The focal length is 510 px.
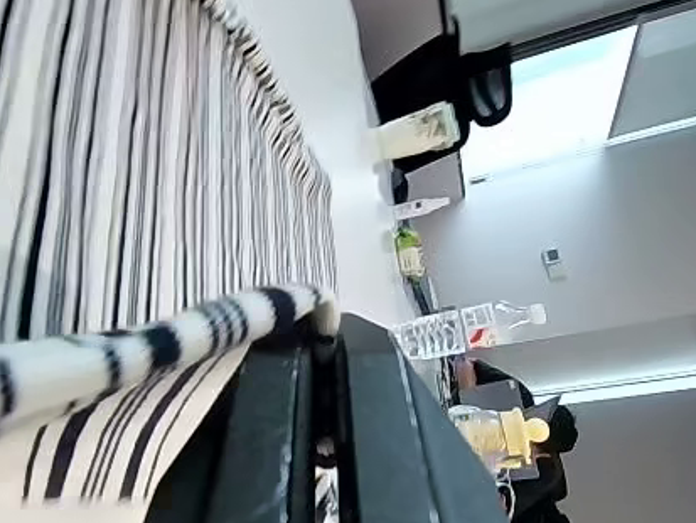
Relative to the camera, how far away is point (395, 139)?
44.09 inches

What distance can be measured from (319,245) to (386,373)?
409 mm

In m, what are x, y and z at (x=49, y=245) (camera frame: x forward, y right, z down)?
(0.162, -0.095, -0.005)

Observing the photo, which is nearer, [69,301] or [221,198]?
[69,301]

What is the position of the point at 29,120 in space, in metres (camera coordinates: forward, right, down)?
(0.166, -0.103, -0.045)

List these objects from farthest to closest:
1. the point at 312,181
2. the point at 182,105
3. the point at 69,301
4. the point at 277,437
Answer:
the point at 312,181 > the point at 182,105 > the point at 69,301 > the point at 277,437

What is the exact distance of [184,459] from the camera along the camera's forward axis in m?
0.063

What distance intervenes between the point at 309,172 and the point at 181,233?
0.249 m

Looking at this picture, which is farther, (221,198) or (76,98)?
(221,198)

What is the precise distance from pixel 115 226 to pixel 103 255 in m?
0.015

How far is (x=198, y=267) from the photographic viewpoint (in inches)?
9.78

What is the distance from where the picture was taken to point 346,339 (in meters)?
0.079

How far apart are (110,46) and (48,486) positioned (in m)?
0.173

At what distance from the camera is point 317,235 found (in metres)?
0.479

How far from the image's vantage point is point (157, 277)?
0.703 feet

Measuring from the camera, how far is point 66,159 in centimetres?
17.8

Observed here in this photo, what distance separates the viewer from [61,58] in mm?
187

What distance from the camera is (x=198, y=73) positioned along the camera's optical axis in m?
0.292

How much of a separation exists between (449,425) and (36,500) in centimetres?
13.2

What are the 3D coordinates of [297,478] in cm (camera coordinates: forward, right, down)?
(6.0, -0.6, 2.6)

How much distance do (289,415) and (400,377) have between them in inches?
0.65

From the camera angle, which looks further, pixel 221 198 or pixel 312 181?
pixel 312 181

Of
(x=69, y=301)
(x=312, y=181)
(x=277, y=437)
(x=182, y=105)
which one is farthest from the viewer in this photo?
(x=312, y=181)
